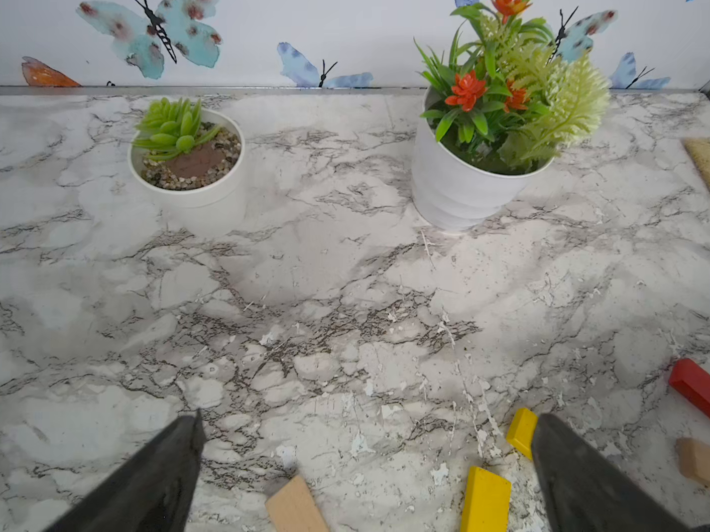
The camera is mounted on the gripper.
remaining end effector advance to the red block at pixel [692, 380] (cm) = 17.0
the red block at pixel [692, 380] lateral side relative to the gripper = right
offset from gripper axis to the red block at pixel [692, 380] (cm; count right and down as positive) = (32.2, 17.6)
